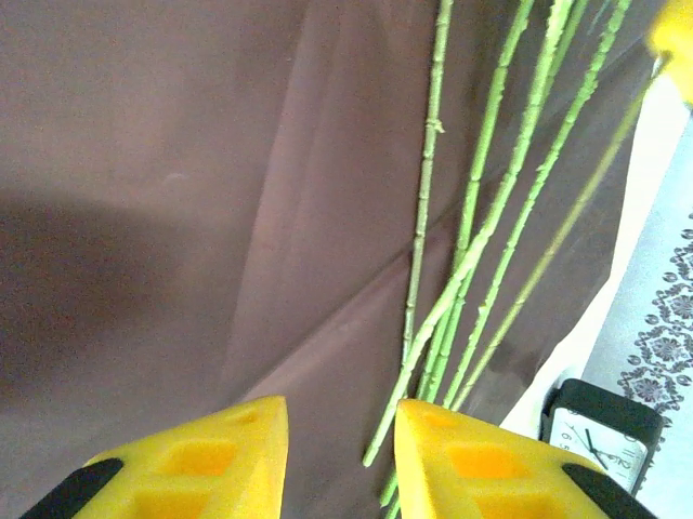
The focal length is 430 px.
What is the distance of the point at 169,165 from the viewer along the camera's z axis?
11.2 centimetres

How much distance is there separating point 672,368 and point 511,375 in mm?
339

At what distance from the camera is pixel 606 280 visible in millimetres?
491

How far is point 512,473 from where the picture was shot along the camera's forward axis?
68mm

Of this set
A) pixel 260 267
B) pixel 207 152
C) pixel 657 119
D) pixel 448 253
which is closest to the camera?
pixel 207 152

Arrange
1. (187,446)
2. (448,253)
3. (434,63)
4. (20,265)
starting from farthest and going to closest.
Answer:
(448,253)
(434,63)
(20,265)
(187,446)

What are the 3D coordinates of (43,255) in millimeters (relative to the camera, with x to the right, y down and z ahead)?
(-69, -2, 98)

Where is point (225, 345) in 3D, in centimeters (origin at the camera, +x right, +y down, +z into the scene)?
(-3.8, 2.8, 14.3)

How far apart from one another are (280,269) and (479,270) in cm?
14.9

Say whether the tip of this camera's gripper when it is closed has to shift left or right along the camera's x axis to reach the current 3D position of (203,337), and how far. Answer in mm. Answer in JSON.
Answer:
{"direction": "left", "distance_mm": 44}

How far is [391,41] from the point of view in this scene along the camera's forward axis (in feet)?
0.49

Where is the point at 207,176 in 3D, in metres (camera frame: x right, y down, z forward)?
(-0.037, -0.024, 0.120)

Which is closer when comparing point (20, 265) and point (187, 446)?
point (187, 446)

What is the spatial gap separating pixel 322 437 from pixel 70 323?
0.424 feet

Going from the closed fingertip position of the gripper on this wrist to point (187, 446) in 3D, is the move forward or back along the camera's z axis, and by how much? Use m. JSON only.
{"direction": "back", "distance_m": 0.022}

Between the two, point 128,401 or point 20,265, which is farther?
point 128,401

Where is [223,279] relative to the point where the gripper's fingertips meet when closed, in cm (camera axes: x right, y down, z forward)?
(-3.7, -2.9, 4.1)

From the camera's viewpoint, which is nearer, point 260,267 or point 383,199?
point 260,267

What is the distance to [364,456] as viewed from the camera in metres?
0.23

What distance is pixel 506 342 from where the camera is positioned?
0.33m

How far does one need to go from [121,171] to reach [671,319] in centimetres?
66.8

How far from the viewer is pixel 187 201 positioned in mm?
118

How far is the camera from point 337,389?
196 mm

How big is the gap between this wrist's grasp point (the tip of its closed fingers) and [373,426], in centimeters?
14.7

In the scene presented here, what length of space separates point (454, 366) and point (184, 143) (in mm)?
223

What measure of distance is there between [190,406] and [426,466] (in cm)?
10.0

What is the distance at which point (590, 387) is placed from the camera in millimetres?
463
